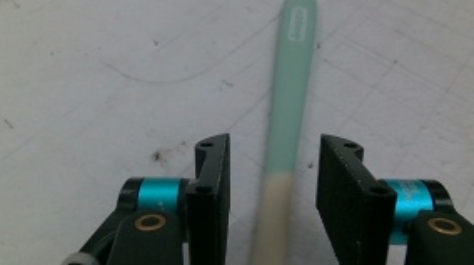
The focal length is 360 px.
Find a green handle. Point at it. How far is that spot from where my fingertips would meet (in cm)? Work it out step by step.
Where the fingertips would meet: pixel (271, 172), depth: about 11.4 cm
Green handle: pixel (297, 20), depth: about 15.9 cm
Ahead = object depth - fingertip depth = 15.9 - 11.4 = 4.5 cm
Right of the fingertips: about 1.6 cm
Down from the fingertips: about -6.4 cm
Total distance = sqrt(ahead^2 + right^2 + down^2) = sqrt(4.5^2 + 1.6^2 + (-6.4)^2) = 8.0 cm
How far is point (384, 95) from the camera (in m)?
0.145
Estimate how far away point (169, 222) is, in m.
0.067
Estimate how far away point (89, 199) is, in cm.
11.5
